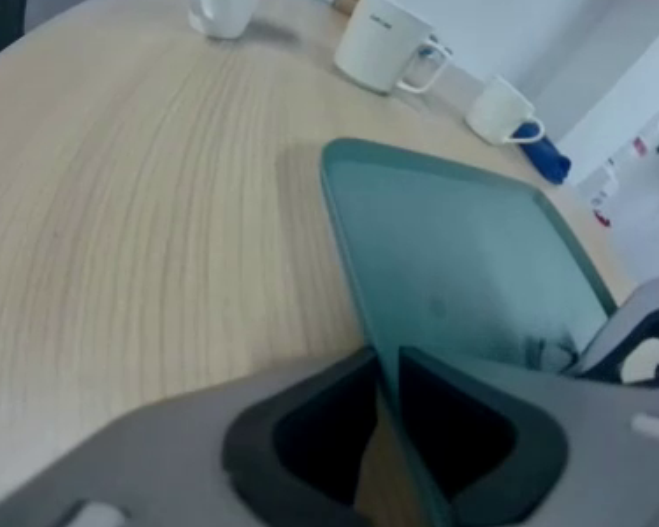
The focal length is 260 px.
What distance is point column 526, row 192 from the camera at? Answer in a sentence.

The distance from the camera to point column 526, row 192 is 11.3 in.

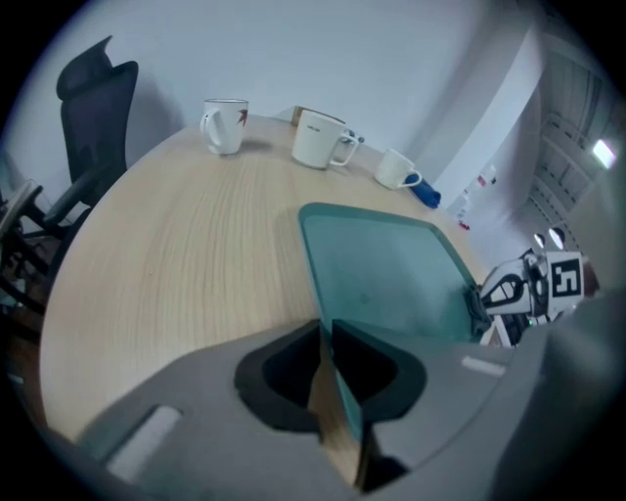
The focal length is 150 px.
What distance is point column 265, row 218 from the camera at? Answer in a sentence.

The distance from the camera to point column 265, row 218 is 6.3 in.

